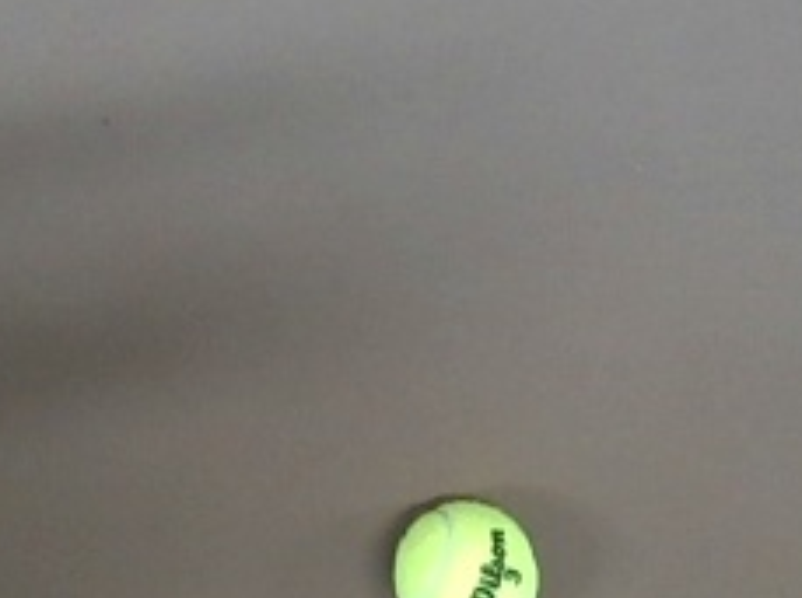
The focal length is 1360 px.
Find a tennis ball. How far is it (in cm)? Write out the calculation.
Position in the image: (467, 575)
Opposite edges: (393, 575), (537, 575)
Apparent span = 537 - 393 = 144 px
Actual span ≈ 6.7 cm
Depth = focal length · actual span / apparent span = 1360 · 6.7 / 144 = 63.3 cm
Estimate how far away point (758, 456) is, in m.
0.664
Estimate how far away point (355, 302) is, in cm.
65.3
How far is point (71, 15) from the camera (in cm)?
62.6
